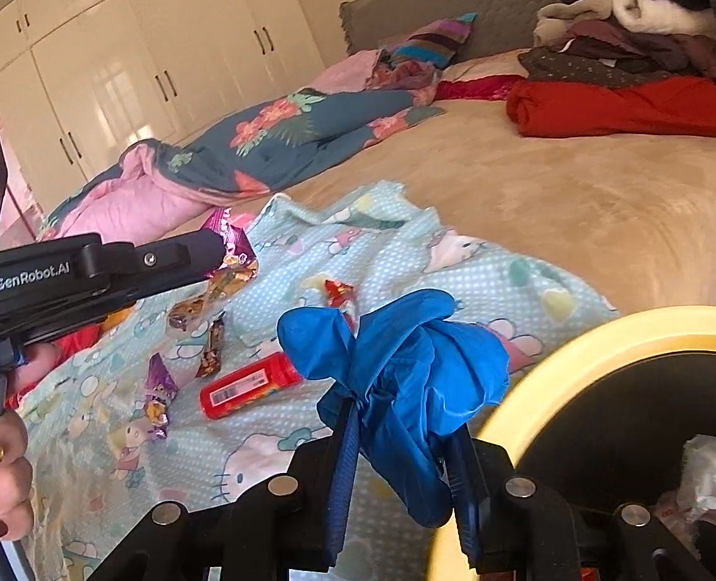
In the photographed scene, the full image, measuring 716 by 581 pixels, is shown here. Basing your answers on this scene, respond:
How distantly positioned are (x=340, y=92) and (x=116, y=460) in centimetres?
99.1

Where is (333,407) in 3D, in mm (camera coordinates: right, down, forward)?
(-8, 35, 114)

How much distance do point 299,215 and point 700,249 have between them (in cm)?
53.7

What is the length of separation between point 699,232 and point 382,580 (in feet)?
1.50

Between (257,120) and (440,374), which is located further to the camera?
(257,120)

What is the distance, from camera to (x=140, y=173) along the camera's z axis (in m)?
1.19

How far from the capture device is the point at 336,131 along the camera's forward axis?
0.95 meters

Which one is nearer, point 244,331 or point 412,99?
point 244,331

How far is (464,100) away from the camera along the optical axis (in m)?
1.10

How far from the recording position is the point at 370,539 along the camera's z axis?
18.9cm

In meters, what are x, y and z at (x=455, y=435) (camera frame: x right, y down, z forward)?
(0.025, 0.039, 0.096)

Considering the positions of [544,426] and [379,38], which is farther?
[379,38]

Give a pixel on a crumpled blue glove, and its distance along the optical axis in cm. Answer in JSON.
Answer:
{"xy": [404, 357], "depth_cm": 11.0}

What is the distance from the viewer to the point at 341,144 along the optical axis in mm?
941

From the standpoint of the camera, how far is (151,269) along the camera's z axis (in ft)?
0.45

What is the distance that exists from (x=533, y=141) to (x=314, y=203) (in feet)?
1.40

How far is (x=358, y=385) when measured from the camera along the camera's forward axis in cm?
10.8

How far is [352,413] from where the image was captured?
10.4 cm
